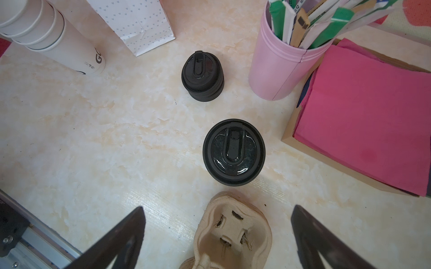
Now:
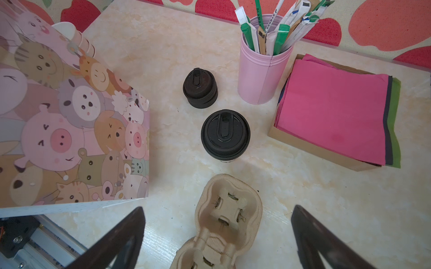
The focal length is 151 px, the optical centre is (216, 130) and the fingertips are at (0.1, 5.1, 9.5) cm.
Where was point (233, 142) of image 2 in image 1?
[243, 167]
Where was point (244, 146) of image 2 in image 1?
[256, 170]
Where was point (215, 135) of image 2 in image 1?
[220, 155]
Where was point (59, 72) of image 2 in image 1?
out of view
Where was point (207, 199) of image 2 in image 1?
[208, 225]
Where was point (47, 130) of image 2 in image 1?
out of view
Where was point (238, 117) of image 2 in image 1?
[251, 132]
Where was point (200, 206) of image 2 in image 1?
[200, 232]
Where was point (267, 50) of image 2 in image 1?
[302, 42]
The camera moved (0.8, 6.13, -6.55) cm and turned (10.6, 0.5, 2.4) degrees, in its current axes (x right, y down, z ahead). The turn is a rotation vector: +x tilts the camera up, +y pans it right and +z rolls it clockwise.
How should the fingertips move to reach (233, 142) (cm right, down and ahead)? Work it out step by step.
In image 1: (243, 167)
Lens distortion: small
Without the rotation = (243, 167) rotated by (-10.6, -0.5, -2.4) degrees = (246, 197)
Disparity in y = 197 - 142 = 55 px
Pixels from centre = 197 - 130 = 67 px
Depth = (focal length * move down - pixels from centre * move ahead) / disparity = (151 * 6.13 - 67 * (-6.55)) / 55 = (925.63 - (-438.85)) / 55 = 1364.48 / 55 = 24.8 cm
Right of the camera: about 2.8 cm
Down from the camera: about 1.8 cm
From the fingertips = (right, down, depth) - fingertips = (2.8, 1.8, 24.8) - (0.1, 5.1, 9.5) = (2.7, -3.3, 15.3) cm
Would closing now pinch that exact spot? no
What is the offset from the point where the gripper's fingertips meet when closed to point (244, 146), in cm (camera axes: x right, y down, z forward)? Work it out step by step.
In image 1: (256, 170)
Lens distortion: small
Without the rotation = (256, 170) rotated by (-10.6, -0.5, -2.4) degrees = (260, 200)
Disparity in y = 200 - 146 = 54 px
Pixels from centre = 200 - 130 = 70 px
Depth = (focal length * move down - pixels from centre * move ahead) / disparity = (151 * 6.13 - 70 * (-6.55)) / 54 = (925.63 - (-458.5)) / 54 = 1384.13 / 54 = 25.6 cm
Right of the camera: about 4.7 cm
Down from the camera: about 2.5 cm
From the fingertips = (right, down, depth) - fingertips = (4.7, 2.5, 25.6) - (0.1, 5.1, 9.5) = (4.6, -2.6, 16.1) cm
Would closing now pinch that exact spot? no
